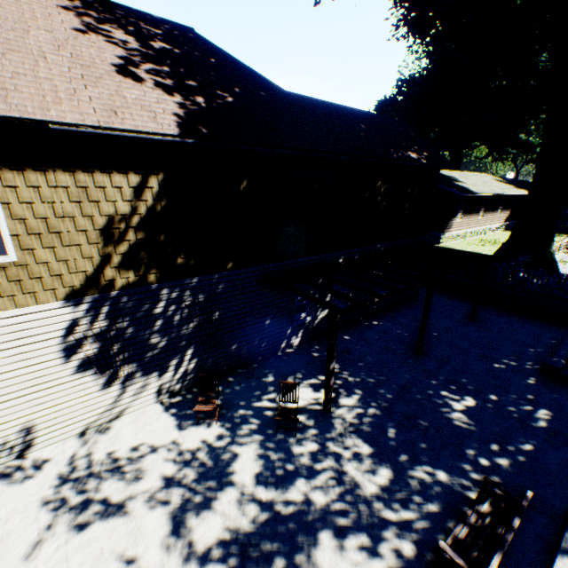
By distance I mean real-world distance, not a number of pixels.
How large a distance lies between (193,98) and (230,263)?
4.53 metres

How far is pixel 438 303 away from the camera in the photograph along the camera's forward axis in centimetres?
1530

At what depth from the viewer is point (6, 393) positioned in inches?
236

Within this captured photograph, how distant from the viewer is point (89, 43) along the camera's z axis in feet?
23.4

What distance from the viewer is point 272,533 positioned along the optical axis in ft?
16.8

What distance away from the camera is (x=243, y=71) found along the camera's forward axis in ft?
33.4

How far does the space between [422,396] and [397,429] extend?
5.72ft

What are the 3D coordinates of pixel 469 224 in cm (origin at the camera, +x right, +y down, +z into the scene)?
(1820, -589, 2794)

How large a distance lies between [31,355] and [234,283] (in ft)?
16.1

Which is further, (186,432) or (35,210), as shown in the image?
(186,432)

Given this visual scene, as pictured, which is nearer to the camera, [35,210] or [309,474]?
[35,210]

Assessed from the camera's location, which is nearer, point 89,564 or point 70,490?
point 89,564

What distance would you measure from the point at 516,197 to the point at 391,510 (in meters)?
41.4

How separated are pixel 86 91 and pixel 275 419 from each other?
8774 millimetres

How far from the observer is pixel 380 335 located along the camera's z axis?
39.2 ft

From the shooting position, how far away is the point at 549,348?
1118 centimetres

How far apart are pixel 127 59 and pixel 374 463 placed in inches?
462

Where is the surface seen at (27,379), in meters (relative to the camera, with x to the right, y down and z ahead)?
(-5.55, 2.07, 6.15)

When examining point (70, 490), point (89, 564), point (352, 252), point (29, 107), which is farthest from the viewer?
point (352, 252)

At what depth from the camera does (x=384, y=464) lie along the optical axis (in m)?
6.41

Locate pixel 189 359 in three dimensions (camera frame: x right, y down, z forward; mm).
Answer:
(-2800, 2248, 8414)

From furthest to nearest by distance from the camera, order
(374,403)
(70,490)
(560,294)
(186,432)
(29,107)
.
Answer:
(560,294), (374,403), (186,432), (70,490), (29,107)

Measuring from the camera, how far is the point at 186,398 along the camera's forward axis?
833cm
